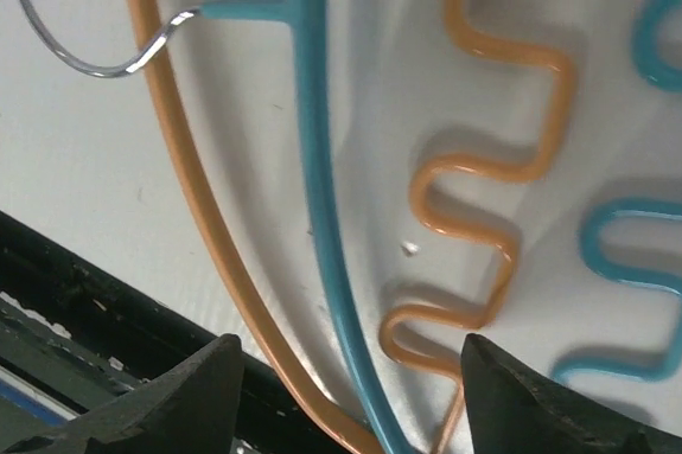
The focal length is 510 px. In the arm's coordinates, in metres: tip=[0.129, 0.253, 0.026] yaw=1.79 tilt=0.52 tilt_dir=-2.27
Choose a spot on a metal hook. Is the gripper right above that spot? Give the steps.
Metal hook: at (121, 70)
Where the gripper would land: (356, 336)
Error right in the image ≈ -0.083 m
Error up in the image ≈ 0.069 m
Image right, in the arm's axes = (cos(yaw), sin(yaw)) = (cos(1.79), sin(1.79)) = (-0.217, 0.976)
Image up, in the arm's axes = (-sin(yaw), cos(yaw)) = (-0.976, -0.217)
Move = error right * image right + error up * image up = -0.083 * (-0.217, 0.976) + 0.069 * (-0.976, -0.217) = (-0.049, -0.096) m
Target = tip + move = (0.129, 0.253) + (-0.049, -0.096) = (0.080, 0.157) m
Length of the move = sqrt((-0.049)^2 + (-0.096)^2) = 0.108 m
Lined up (within 0.02 m)? 0.108 >= 0.02, so no
